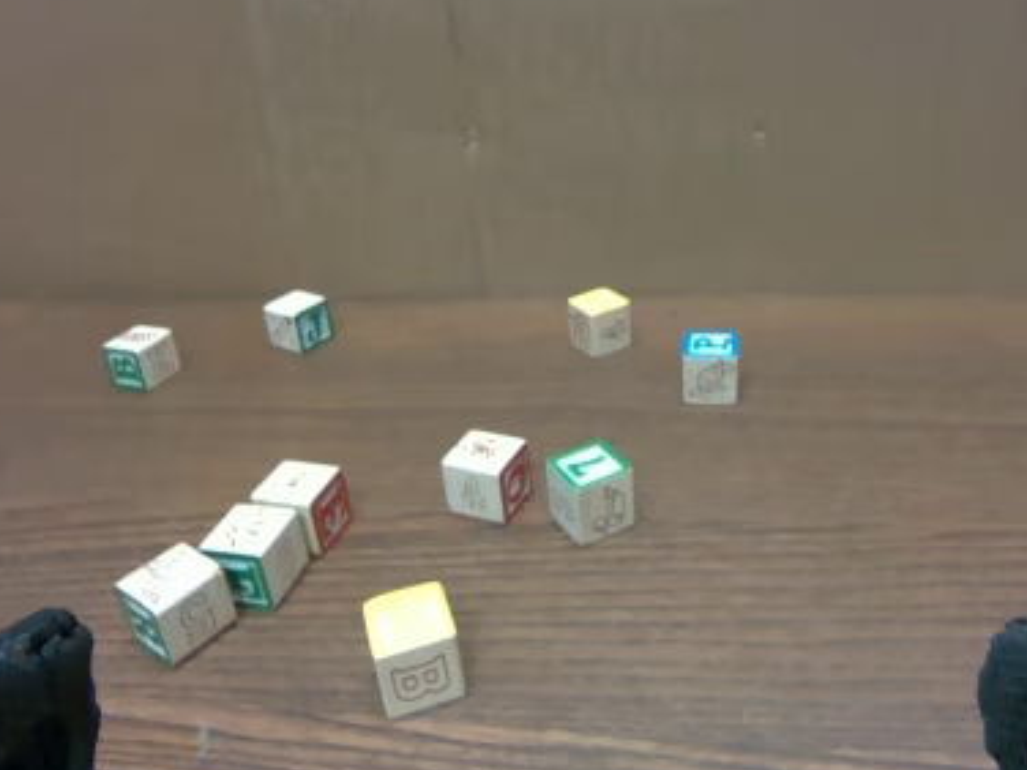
If the photo were rotated 90 degrees clockwise, would the yellow cube at pixel (411,648) appear above or below the trio? below
From the camera's view, would pushing the trio on its right side make it slide toward the yellow cube at pixel (411,648)? no
